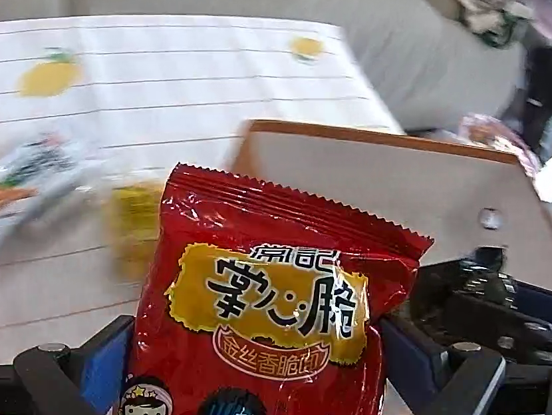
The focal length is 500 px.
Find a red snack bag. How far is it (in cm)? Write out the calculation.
Pixel: (259, 349)
Opposite edges: (138, 311), (382, 365)
Size in the image = √((382 - 138)² + (365 - 311)²) = 250 px
Actual size ≈ 6.9 cm
Distance = focal length · actual size / size in the image = 500 · 6.9 / 250 = 13.8 cm
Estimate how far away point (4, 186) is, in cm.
33.2
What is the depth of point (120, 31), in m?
0.529
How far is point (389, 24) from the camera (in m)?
0.829
